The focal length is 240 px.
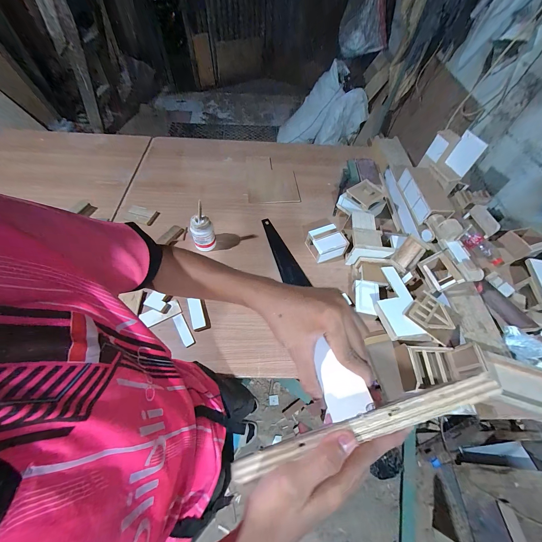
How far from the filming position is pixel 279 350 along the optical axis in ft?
2.370

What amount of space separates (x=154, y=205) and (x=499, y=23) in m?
1.627

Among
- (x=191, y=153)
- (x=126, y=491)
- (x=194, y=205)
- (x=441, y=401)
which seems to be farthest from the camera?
(x=191, y=153)

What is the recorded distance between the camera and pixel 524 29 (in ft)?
3.273

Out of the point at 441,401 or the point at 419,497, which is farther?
the point at 419,497

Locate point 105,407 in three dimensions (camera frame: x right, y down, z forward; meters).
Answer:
(-0.146, 0.120, 0.211)

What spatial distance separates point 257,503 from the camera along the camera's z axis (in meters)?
0.192

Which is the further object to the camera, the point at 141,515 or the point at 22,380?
the point at 141,515

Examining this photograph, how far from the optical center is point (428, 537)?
1058mm

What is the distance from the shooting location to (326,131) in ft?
7.133

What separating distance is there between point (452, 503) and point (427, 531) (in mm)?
181

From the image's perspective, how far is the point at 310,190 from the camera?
45.20 inches

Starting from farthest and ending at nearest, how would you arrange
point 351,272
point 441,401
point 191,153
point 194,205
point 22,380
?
point 191,153
point 194,205
point 351,272
point 441,401
point 22,380

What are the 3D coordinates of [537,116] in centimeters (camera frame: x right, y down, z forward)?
(116.5, -67.7, 104.4)

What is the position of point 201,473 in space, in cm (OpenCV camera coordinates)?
(-12.0, 34.9, 41.2)

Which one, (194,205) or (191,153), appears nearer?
(194,205)

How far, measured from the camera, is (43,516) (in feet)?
0.511

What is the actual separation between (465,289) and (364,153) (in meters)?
0.848

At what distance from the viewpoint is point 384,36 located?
200.6 centimetres

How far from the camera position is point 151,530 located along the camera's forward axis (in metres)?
0.264

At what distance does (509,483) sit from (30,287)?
70.58 inches

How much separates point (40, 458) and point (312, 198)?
3.676ft

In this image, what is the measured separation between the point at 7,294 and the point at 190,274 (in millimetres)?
178
